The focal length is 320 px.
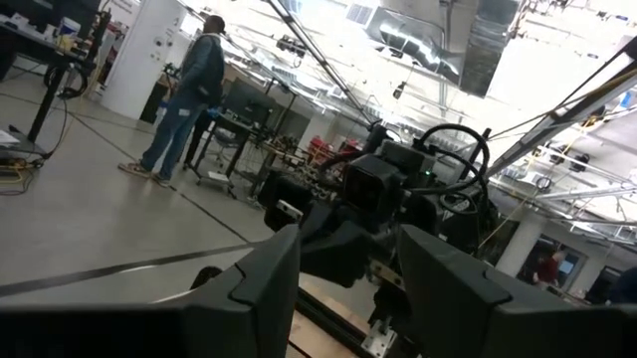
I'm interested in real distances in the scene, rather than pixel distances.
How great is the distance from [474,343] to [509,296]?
0.039 feet

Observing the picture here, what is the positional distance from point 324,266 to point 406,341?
0.52 metres

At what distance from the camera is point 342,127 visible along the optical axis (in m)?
4.68

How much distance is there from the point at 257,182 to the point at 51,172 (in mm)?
2203

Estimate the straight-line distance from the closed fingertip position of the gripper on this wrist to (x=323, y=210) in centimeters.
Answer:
20.6

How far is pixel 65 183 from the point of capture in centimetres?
224.5

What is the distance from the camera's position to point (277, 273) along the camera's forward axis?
2.84 inches

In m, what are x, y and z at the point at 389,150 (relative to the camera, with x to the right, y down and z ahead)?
(0.077, -0.031, 0.367)

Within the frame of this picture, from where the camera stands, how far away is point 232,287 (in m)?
0.06

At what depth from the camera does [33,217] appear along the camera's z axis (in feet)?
5.74

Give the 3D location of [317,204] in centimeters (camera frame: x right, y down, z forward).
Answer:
(-0.5, 2.6, 32.1)

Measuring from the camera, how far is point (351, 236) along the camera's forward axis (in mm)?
287

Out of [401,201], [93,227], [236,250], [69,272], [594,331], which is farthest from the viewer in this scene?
[236,250]

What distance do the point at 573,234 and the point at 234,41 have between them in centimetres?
534.7

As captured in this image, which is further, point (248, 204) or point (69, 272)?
point (248, 204)

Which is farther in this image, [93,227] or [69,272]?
[93,227]

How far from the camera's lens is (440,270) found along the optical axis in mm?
76

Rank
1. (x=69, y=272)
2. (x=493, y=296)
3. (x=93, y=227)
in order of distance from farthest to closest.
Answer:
(x=93, y=227) > (x=69, y=272) > (x=493, y=296)

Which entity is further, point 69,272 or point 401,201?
point 69,272

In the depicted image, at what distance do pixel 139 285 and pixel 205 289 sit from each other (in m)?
1.93

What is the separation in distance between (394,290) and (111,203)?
8.369 feet

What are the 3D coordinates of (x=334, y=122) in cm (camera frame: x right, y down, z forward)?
(18.4, -80.5, 468.1)

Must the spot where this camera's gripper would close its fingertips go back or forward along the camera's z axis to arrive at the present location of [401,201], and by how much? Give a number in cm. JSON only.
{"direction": "forward", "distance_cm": 22.6}

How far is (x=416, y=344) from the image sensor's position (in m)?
0.67

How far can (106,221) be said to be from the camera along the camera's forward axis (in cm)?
206.1

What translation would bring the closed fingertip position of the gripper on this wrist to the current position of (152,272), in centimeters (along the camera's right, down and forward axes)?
(-96.8, 51.7, 170.0)

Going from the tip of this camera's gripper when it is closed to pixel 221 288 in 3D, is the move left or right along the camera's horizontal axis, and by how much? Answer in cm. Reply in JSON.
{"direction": "left", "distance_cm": 3.0}
